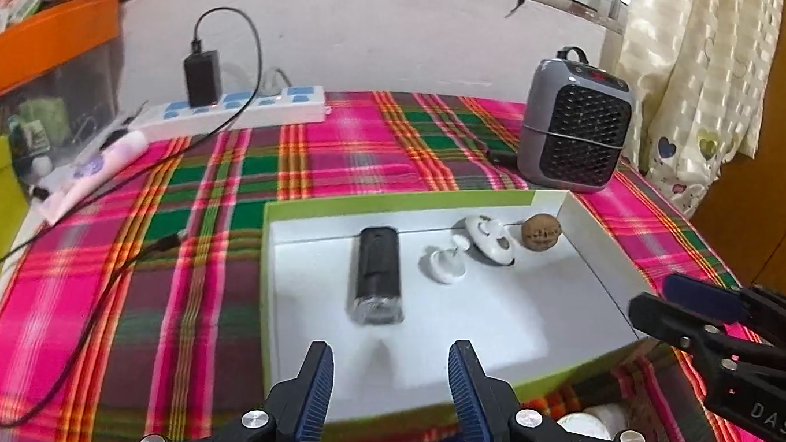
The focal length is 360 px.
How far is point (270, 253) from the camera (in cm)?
20.1
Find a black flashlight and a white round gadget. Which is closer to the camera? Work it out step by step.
Black flashlight: pixel (376, 274), depth ≈ 19.8 cm
White round gadget: pixel (490, 242), depth ≈ 23.1 cm
Comparison: 19.8 < 23.1
Answer: black flashlight
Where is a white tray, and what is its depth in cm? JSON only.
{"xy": [505, 329], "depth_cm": 20.5}
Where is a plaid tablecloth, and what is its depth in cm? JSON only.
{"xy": [159, 329], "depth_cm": 17.9}
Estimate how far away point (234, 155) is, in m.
0.33
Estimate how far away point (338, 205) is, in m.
0.23
